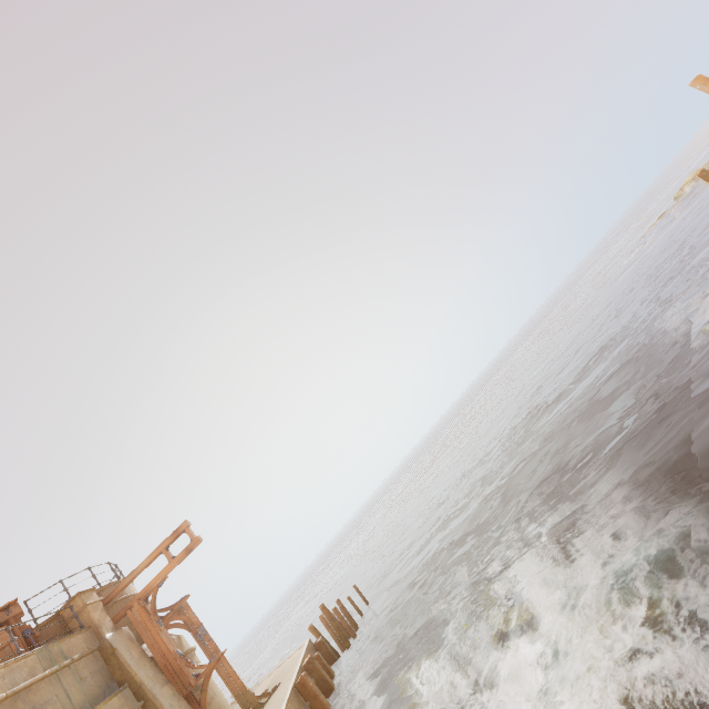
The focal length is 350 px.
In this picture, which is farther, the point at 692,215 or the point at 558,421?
the point at 692,215

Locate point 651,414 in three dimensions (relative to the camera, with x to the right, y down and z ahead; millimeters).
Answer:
(9210, 1869, 10977)

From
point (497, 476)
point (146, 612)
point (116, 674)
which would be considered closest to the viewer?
point (116, 674)

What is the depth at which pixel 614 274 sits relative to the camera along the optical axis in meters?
48.9

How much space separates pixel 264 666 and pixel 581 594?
189ft

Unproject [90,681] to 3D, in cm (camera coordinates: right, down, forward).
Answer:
(-740, 917, 993)

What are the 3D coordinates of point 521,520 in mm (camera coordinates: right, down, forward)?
(6243, 6201, 13273)

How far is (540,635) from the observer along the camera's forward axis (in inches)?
266

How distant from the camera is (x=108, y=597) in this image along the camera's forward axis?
12500mm

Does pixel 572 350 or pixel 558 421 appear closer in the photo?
pixel 558 421

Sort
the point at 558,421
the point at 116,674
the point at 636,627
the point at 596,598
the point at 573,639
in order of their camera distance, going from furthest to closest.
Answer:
1. the point at 558,421
2. the point at 116,674
3. the point at 596,598
4. the point at 573,639
5. the point at 636,627

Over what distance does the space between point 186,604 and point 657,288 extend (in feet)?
101

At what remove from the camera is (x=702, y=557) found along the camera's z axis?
5734 millimetres

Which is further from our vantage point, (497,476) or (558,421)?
(497,476)

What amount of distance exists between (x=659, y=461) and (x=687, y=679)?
5987 millimetres

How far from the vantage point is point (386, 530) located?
4797 centimetres

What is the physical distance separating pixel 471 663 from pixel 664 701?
586 cm

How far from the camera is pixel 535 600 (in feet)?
26.4

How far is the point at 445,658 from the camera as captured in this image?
10.4m

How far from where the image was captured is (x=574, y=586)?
293 inches

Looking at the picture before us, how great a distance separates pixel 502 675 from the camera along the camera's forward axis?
727cm

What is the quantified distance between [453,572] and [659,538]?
1029 cm

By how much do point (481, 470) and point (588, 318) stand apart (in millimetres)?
23153
